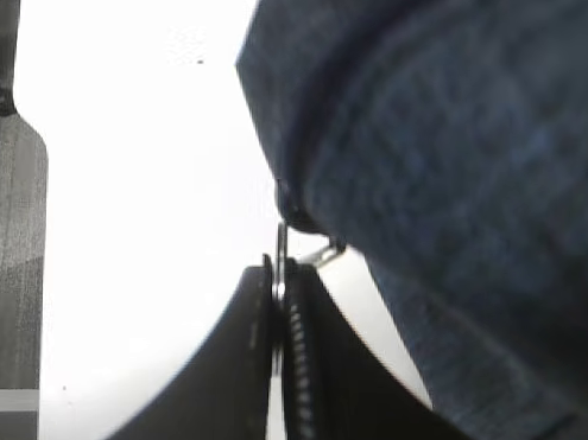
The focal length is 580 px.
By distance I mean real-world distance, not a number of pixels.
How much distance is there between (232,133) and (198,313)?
93 mm

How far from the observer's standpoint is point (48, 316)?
263 mm

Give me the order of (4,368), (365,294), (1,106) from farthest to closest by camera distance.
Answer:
(1,106) → (4,368) → (365,294)

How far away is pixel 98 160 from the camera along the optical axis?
0.30 meters

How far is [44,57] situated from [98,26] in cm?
3.9

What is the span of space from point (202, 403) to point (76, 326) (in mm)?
203

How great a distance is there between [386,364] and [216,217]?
3.93 inches

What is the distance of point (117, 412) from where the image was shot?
0.761ft

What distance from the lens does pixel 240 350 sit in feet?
0.28

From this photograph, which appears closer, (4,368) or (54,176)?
(54,176)

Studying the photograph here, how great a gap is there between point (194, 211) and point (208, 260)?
28mm

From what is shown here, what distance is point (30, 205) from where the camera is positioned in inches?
57.50

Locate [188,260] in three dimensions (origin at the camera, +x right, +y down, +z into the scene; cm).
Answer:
(-4.6, 1.8, 25.7)

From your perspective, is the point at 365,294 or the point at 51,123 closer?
the point at 365,294

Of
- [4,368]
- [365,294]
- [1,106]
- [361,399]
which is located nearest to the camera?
[361,399]

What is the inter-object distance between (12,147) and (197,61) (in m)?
1.47

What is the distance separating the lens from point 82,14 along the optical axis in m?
0.37

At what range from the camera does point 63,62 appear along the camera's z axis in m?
0.35

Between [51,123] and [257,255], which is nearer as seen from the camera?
[257,255]

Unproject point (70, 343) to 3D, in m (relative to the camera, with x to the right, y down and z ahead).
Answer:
(-0.095, 0.052, 0.253)

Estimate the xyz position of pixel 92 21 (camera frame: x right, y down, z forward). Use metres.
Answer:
(-0.130, -0.128, 0.366)

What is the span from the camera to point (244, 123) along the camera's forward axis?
0.29 meters

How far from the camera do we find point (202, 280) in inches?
9.85
